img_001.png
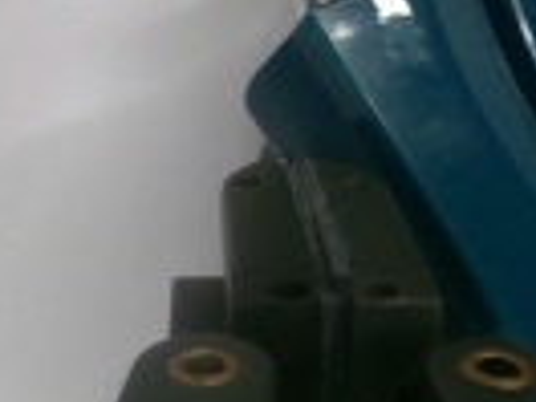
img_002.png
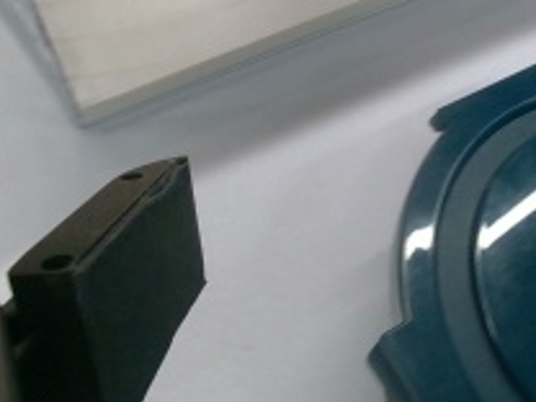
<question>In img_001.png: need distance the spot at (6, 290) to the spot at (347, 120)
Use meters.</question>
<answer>About 0.075 metres.</answer>
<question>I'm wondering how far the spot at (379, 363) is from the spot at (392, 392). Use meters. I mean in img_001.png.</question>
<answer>About 0.003 metres.</answer>
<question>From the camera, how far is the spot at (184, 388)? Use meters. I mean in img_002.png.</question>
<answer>About 0.204 metres.</answer>
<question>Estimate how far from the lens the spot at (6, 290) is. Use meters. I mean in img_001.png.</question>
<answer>About 0.144 metres.</answer>
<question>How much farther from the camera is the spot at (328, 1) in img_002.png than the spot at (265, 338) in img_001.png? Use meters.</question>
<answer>0.186 metres.</answer>
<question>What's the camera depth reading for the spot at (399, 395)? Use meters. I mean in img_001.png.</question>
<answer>About 0.079 metres.</answer>
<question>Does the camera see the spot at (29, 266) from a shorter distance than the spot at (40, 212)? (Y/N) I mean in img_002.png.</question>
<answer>Y.</answer>
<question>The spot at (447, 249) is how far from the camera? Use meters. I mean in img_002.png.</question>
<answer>About 0.145 metres.</answer>
